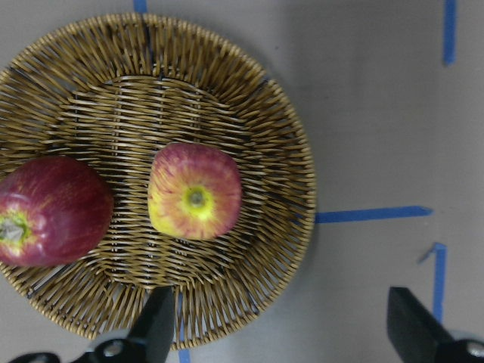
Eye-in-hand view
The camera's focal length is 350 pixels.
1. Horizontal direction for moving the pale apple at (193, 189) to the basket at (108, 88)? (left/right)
left
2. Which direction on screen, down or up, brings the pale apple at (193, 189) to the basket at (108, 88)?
up
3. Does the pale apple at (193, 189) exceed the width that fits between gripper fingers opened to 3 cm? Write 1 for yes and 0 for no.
1
